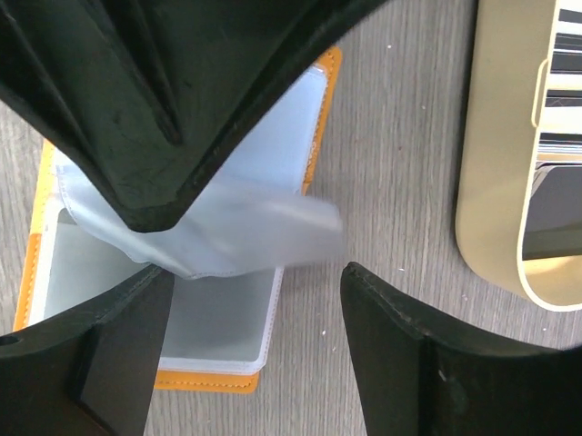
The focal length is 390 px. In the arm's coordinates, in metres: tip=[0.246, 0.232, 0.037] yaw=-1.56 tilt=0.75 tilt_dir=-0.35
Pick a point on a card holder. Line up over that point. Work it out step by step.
Card holder: pixel (222, 311)
Spot straight below the gripper: (248, 265)
Gap right in the image ≈ -0.010 m
Gap up in the image ≈ -0.019 m
Image right, in the arm's axes = (cos(yaw), sin(yaw)) = (cos(-1.56), sin(-1.56)) = (0.011, -1.000)
Image up, in the arm's axes = (-sin(yaw), cos(yaw)) = (1.000, 0.011)
Move = gap right × image right + gap up × image up = -0.010 × (0.011, -1.000) + (-0.019) × (1.000, 0.011) = (-0.019, 0.010) m
Target = tip + move = (0.246, 0.232) + (-0.019, 0.010) = (0.227, 0.242) m
Distance to move = √((-0.019)² + 0.010²) = 0.021 m
Already lined up (within 0.02 m)? 0.021 ≥ 0.02, so no
